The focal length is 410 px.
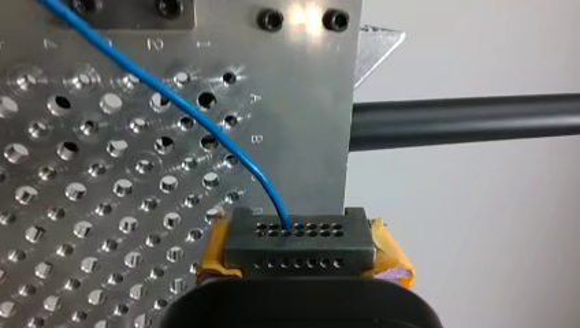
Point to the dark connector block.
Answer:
(301, 239)

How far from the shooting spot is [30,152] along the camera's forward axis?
0.575ft

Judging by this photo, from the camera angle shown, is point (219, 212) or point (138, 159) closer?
point (138, 159)

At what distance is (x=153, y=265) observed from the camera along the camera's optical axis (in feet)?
0.69

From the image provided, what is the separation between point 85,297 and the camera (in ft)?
0.68

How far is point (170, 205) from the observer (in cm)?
20.1

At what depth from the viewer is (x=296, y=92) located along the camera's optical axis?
195 mm

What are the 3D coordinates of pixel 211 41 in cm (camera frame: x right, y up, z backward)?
(-3.4, 5.7, -17.7)

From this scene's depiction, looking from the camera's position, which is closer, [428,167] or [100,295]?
[100,295]

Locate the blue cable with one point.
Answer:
(205, 126)

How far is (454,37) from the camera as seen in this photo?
0.27 meters

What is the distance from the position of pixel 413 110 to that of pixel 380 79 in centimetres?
2.9

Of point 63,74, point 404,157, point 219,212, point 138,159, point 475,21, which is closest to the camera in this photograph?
point 63,74

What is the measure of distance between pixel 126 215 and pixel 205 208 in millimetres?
37

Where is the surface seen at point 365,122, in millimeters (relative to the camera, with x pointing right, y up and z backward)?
(44, 32, -246)

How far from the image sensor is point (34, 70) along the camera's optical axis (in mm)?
164

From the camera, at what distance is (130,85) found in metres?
0.17

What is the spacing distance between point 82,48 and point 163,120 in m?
0.04

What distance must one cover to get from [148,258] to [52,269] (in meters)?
0.04
